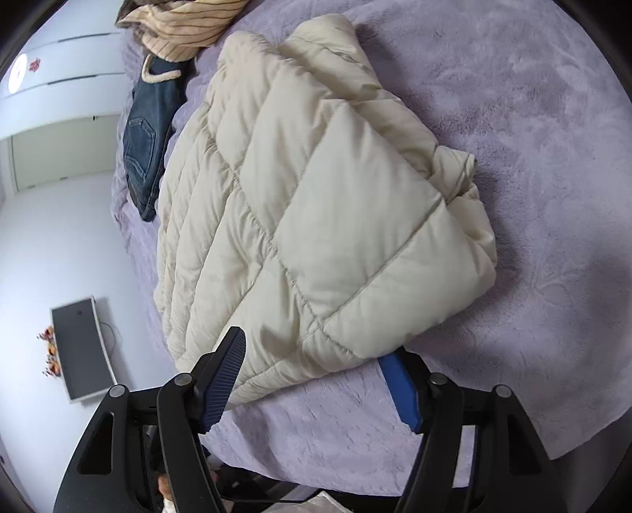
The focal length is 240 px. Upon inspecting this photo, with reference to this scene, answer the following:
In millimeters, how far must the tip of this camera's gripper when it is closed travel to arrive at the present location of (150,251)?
569

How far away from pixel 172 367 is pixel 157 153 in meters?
0.622

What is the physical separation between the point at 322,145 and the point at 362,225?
0.034m

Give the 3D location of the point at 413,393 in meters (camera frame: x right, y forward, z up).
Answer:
(0.035, 0.070, -0.043)

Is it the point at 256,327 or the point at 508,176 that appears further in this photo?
the point at 256,327

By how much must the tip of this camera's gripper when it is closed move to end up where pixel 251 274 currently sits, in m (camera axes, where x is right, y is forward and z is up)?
(-0.036, 0.009, 0.033)

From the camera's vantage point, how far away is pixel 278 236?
11.5cm

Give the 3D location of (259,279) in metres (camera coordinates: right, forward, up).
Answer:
(-0.028, 0.131, -0.006)

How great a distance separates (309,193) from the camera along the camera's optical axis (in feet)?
0.306

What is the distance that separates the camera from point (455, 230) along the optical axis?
65mm

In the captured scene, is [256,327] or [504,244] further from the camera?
[256,327]

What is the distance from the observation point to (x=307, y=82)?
0.261 ft

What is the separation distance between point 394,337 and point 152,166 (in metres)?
0.451

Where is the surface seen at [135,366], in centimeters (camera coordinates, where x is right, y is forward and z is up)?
(-118.4, 122.5, -66.5)

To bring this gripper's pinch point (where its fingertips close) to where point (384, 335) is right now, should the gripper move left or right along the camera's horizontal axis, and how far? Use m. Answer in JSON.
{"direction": "right", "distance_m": 0.027}

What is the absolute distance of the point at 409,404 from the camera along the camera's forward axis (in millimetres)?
70

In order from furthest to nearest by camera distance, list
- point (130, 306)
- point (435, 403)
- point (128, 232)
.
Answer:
point (130, 306)
point (128, 232)
point (435, 403)

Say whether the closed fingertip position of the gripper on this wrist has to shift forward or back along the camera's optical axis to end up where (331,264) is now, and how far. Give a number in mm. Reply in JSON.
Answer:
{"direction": "back", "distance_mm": 35}

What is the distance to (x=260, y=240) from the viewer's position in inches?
4.89

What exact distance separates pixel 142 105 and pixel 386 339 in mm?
524

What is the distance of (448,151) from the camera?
7.6 cm

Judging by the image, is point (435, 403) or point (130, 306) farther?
point (130, 306)

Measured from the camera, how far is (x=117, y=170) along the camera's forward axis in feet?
2.334

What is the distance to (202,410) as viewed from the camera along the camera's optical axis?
0.064m

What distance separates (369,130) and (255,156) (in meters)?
0.059

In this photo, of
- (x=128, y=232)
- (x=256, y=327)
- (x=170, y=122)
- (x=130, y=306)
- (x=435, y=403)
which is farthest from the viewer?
(x=130, y=306)

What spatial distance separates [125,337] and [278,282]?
175.0 centimetres
